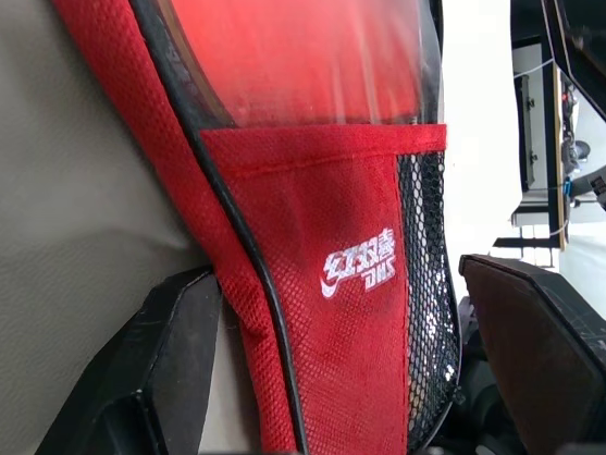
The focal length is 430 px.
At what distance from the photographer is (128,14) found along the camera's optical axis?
0.074 m

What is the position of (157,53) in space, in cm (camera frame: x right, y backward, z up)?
(-2.7, -7.9, 3.2)

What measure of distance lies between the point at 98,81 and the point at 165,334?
0.159 feet

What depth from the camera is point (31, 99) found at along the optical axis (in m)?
0.073

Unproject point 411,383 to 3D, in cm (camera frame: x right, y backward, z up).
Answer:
(4.4, -17.3, -6.3)

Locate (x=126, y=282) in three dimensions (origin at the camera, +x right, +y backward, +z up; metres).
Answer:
(-0.036, -0.088, -0.011)

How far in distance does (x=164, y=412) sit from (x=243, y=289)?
3.4 cm

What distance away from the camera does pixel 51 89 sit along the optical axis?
0.245ft

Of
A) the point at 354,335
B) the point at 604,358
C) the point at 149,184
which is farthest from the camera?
the point at 354,335

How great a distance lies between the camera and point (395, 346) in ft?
0.510

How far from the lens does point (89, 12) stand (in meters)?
0.073

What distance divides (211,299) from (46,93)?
50mm

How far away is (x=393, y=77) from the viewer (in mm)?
161

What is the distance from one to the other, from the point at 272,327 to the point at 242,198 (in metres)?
0.030

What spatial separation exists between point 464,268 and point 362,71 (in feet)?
0.240

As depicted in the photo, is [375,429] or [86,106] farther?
[375,429]

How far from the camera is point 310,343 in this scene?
0.359ft

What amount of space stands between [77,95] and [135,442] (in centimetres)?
6.0

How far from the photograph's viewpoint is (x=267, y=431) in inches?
4.08

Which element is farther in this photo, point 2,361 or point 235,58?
point 235,58

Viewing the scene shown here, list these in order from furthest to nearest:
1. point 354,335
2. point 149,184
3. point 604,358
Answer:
point 354,335
point 149,184
point 604,358

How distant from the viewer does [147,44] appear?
0.253 feet

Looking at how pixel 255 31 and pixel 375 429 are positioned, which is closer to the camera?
pixel 255 31
